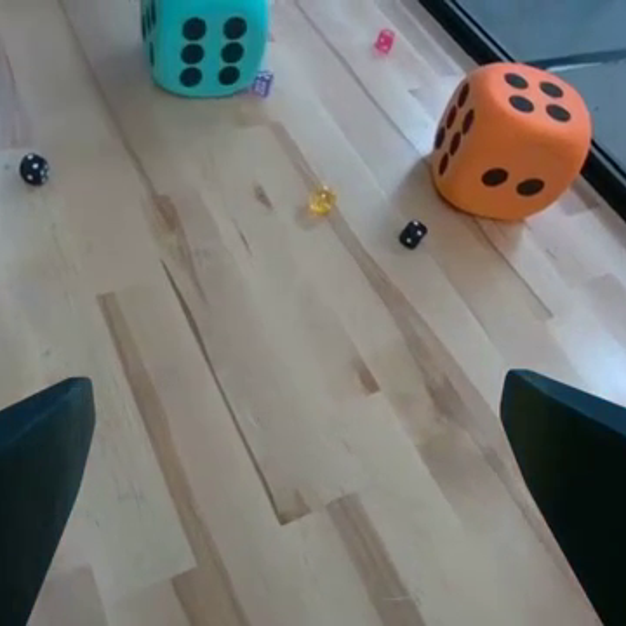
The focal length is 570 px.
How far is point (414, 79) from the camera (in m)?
0.500
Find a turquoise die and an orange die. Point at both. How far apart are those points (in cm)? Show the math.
Turquoise die: at (204, 35), depth ≈ 38.8 cm
Orange die: at (513, 133), depth ≈ 35.7 cm
Gap in the image plane ≈ 21.3 cm
Depth gap = 38.8 - 35.7 = 3.1 cm
Straight-line distance = √(gap in the image plane² + depth gap²) = √(21.3² + 3.1²) = 21.5 cm
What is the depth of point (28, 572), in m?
0.083
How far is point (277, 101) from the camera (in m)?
0.449
